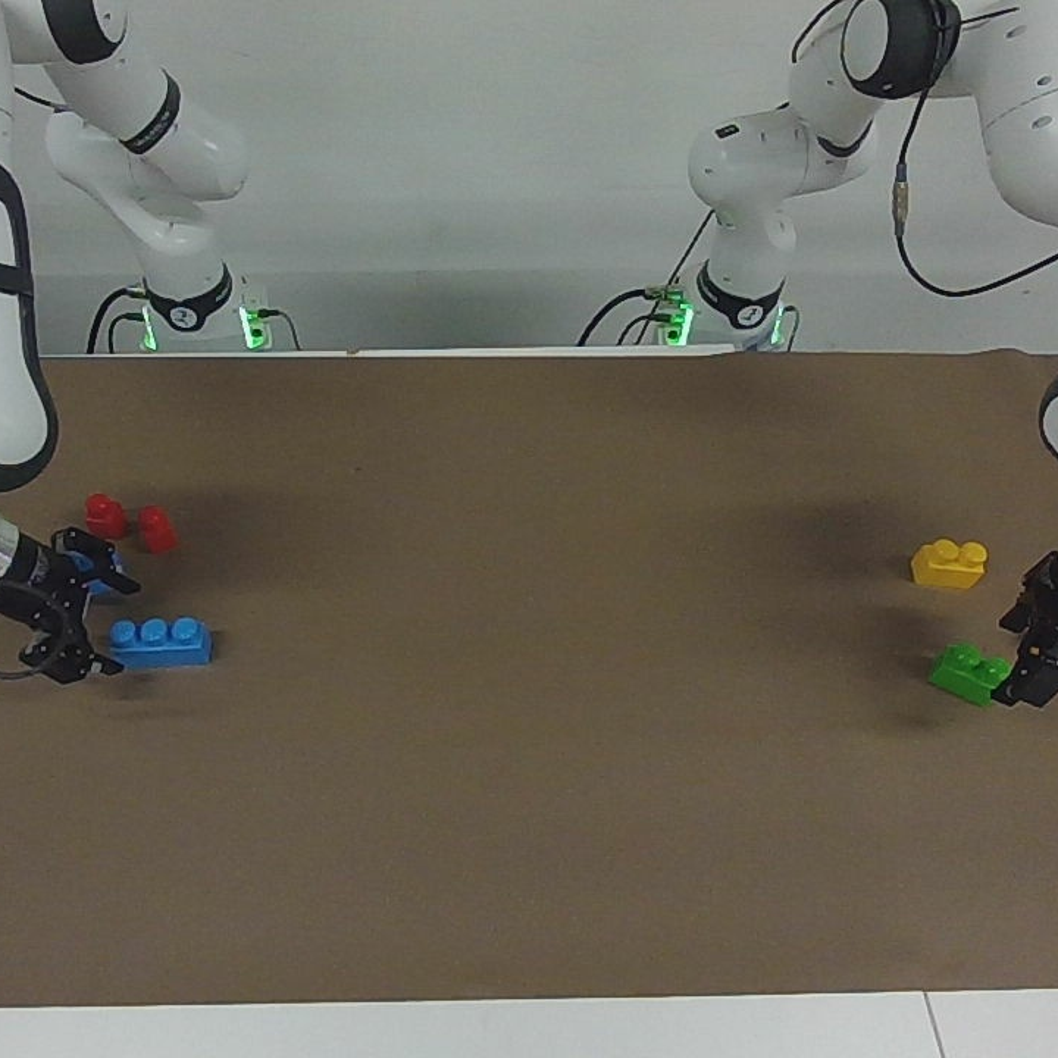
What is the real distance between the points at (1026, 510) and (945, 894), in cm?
51.0
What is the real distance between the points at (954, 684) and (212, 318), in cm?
106.5
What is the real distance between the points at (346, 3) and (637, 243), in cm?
72.6
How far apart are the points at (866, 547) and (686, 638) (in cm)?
25.8
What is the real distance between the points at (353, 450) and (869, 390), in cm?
69.4
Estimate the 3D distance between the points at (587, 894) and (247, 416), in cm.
71.3
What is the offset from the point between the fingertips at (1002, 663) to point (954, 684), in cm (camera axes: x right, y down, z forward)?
-2.2, 2.9, 5.0
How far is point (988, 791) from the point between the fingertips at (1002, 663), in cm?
12.8
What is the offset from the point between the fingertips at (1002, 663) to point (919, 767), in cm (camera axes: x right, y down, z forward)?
-8.0, 10.6, 0.7
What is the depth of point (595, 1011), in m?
0.777
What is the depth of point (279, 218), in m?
1.778
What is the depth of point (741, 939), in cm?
81.5
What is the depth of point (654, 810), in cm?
88.5
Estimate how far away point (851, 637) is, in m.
0.994
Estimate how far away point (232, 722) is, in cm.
92.8
